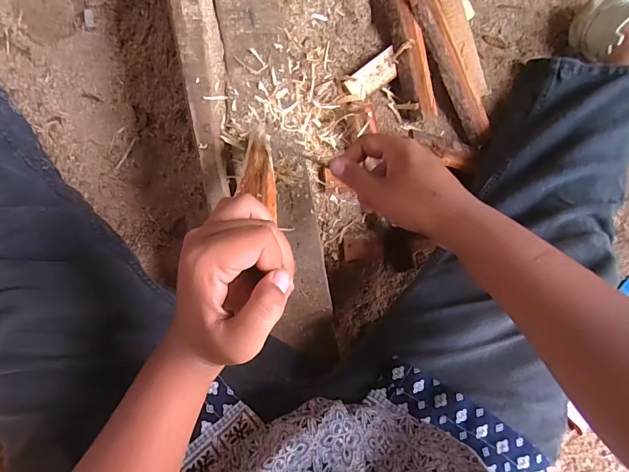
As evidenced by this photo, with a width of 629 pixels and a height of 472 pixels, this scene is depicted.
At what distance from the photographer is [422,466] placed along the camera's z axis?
305 mm

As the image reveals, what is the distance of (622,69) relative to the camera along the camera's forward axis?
1.850 feet

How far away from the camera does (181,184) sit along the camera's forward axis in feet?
1.819

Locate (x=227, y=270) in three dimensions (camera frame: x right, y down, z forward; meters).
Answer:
(-0.055, 0.022, 0.247)

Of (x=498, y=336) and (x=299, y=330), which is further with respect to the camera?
(x=299, y=330)

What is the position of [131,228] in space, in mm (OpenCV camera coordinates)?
(-265, -10, 566)

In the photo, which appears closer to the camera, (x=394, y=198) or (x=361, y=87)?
(x=394, y=198)

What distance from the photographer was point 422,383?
0.375m

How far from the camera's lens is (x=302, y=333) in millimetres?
459

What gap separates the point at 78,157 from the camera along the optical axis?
53.9 cm

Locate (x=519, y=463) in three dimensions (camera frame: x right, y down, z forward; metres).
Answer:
(0.190, 0.211, 0.364)

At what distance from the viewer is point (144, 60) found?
0.534 m

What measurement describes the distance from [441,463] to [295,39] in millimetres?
535

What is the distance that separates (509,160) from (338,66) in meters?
0.276

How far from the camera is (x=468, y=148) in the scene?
0.593 metres

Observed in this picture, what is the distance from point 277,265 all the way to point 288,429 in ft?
0.464

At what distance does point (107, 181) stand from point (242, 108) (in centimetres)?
25.0

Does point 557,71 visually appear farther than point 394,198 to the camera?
Yes

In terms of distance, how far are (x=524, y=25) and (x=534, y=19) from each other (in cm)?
2.0

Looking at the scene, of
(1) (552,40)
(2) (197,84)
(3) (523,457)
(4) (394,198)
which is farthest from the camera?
(1) (552,40)

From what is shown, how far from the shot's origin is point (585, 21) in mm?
610

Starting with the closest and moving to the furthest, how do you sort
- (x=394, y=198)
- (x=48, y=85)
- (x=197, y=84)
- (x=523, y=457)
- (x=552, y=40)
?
(x=394, y=198) < (x=523, y=457) < (x=197, y=84) < (x=48, y=85) < (x=552, y=40)

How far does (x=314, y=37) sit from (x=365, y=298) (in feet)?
1.282
